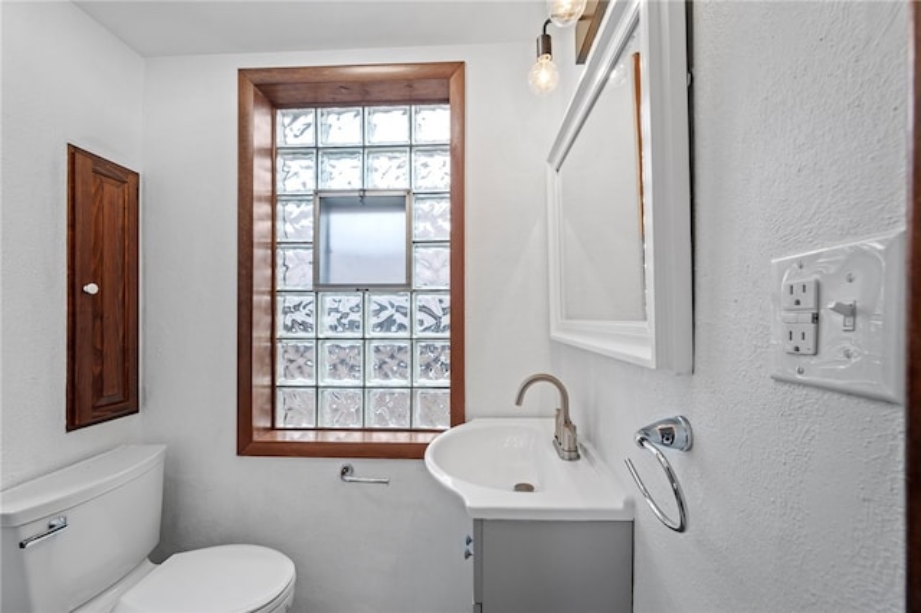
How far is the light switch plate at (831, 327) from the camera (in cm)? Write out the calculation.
Edges: (897, 231), (896, 403)
Real size ≈ 13.0 cm
Apparent size = sqrt((897 - 896)^2 + (403 - 231)^2) = 172 px
Focal length ≈ 390 px
Depth = focal length * real size / apparent size = 390 * 13.0 / 172 = 29.5 cm
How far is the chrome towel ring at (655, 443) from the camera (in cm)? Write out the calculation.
Edges: (679, 414), (671, 530)
Real size ≈ 16.9 cm
Apparent size = sqrt((679 - 671)^2 + (530 - 414)^2) = 116 px
Depth = focal length * real size / apparent size = 390 * 16.9 / 116 = 56.8 cm
